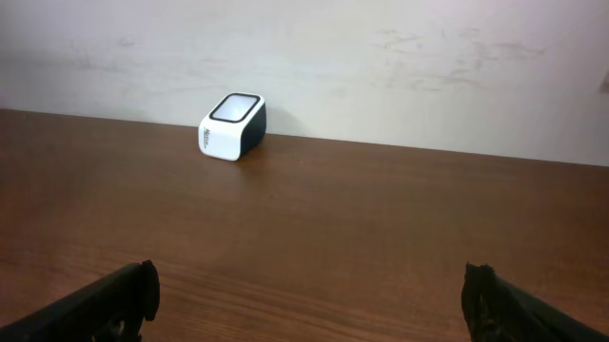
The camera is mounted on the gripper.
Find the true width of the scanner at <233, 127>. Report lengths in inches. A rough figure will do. Looks like 5 inches.
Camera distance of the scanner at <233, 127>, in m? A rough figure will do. I'd estimate 0.53 meters.
